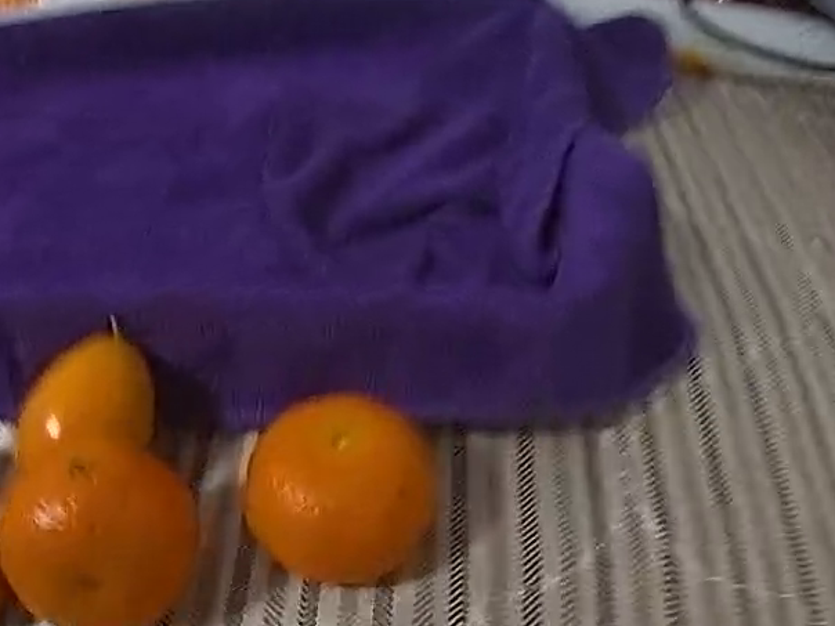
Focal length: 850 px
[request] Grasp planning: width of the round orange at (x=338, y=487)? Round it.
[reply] 4 cm
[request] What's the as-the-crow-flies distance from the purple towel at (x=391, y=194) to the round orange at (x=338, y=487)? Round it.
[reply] 13 cm
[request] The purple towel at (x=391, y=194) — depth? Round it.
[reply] 26 cm
